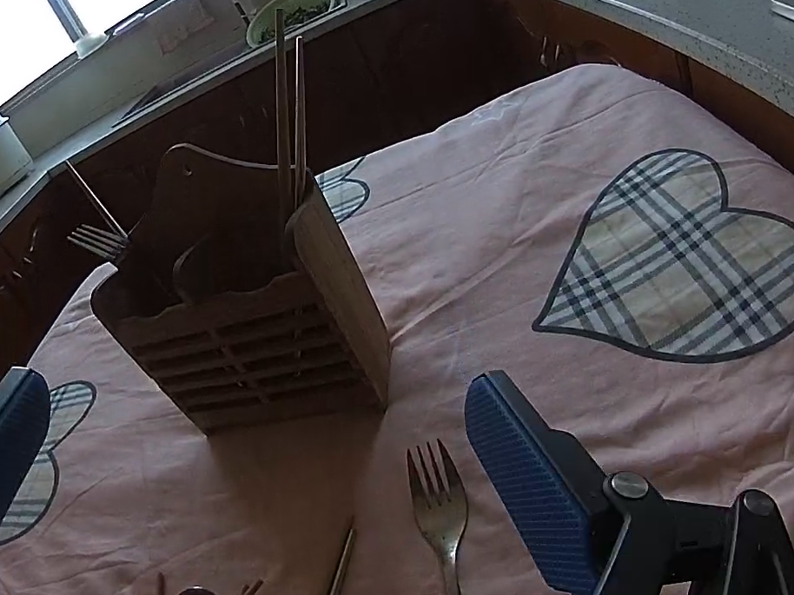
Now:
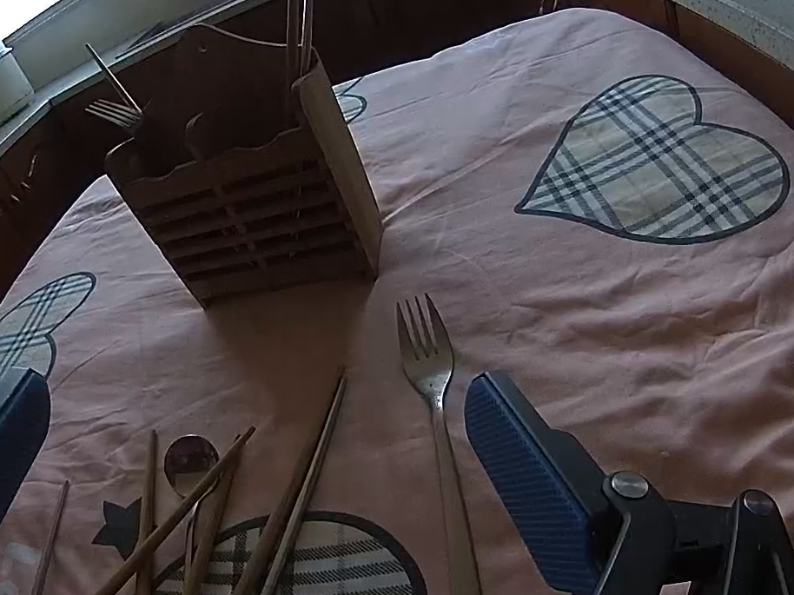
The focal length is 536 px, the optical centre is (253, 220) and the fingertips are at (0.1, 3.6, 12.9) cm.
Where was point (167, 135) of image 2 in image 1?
[155, 269]
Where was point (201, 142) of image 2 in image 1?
[191, 287]
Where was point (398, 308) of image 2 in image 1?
[409, 454]
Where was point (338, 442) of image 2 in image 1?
out of view
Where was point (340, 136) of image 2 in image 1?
[341, 263]
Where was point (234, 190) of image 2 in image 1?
[229, 333]
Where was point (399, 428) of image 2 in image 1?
[410, 585]
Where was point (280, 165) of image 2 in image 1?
[277, 311]
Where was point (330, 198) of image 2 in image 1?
[333, 339]
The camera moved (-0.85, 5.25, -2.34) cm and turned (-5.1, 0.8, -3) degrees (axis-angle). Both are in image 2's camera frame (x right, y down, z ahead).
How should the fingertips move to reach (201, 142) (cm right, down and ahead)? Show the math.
In image 1: (191, 287)
Lens distortion: small
With the camera's turn undone = (191, 287) rotated by (5.1, -0.8, 3) degrees = (182, 236)
Disparity in y = 236 - 142 = 94 px
Pixels from centre = 236 - 220 = 16 px
Depth = (focal length * move down - pixels from centre * move ahead) / disparity = (536 * 5.25 - 16 * (-2.34)) / 94 = (2814 - (-37.44)) / 94 = 2851.44 / 94 = 30.3 cm
Right of the camera = (x - centre x) * depth / focal length = (201 - 253) * 30.3 / 536 = -2.9 cm
Down from the camera = (y - centre y) * depth / focal length = (142 - 220) * 30.3 / 536 = -4.4 cm
From the fingertips = (right, down, depth) - fingertips = (-2.9, -4.4, 30.3) - (0.1, 3.6, 12.9) = (-3.0, -8.0, 17.4) cm
If I closed now, would that point be between the fingertips? no
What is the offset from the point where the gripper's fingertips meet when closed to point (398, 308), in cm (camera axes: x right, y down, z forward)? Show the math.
In image 1: (409, 454)
Lens distortion: too large to triangulate
Depth ~ 27.8 cm
Right of the camera ~ 7.8 cm
Down from the camera ~ 4.8 cm
From the fingertips = (right, down, depth) - fingertips = (7.8, 4.8, 27.8) - (0.1, 3.6, 12.9) = (7.7, 1.2, 14.9) cm
If I closed now, would that point be between the fingertips? no
